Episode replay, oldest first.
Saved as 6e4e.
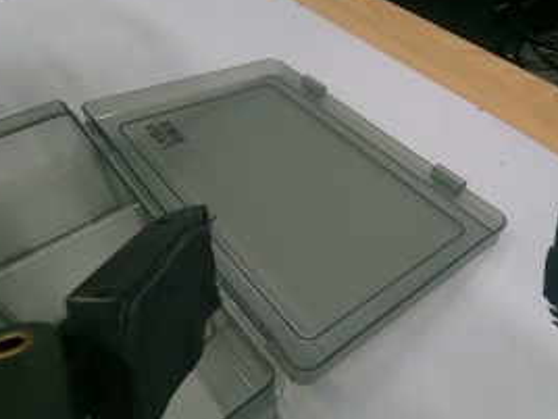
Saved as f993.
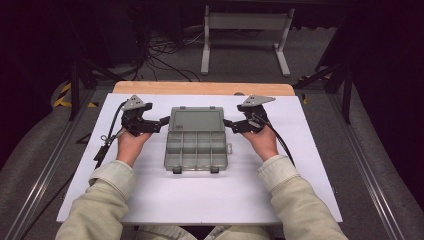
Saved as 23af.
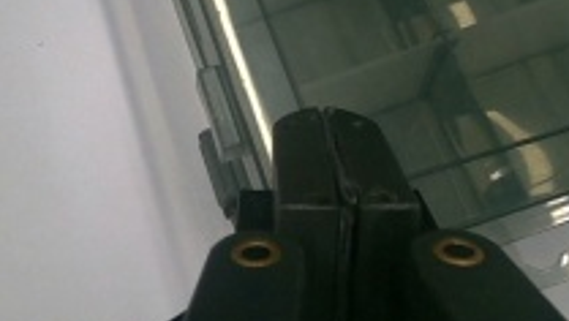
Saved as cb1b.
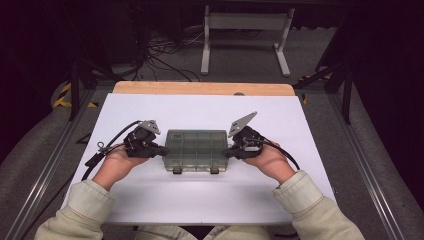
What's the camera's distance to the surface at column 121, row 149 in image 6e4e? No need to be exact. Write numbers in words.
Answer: Two hundred fifty-two millimetres.
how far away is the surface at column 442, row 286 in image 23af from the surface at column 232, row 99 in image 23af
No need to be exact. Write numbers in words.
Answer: One hundred millimetres.
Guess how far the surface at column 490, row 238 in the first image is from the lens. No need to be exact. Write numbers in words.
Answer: Two hundred eighteen millimetres.
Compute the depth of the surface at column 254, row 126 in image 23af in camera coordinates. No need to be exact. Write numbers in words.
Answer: One hundred fifty-three millimetres.
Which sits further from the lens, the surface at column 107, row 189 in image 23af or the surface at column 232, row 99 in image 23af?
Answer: The surface at column 107, row 189 in image 23af.
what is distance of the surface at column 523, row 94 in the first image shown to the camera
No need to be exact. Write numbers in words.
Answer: Three hundred thirty-one millimetres.
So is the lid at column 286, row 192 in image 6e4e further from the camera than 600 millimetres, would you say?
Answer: No.
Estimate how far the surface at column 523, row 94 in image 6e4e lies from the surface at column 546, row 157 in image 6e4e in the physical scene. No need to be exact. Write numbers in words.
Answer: Ninety-eight millimetres.
